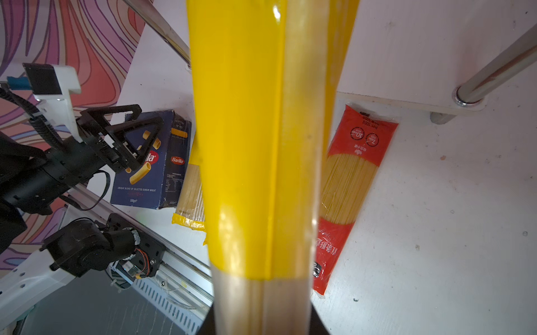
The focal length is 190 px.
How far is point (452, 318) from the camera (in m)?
0.263
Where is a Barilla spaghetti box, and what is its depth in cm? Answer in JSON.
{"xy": [148, 187], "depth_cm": 38.8}
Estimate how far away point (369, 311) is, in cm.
29.4
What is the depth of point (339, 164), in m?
0.316
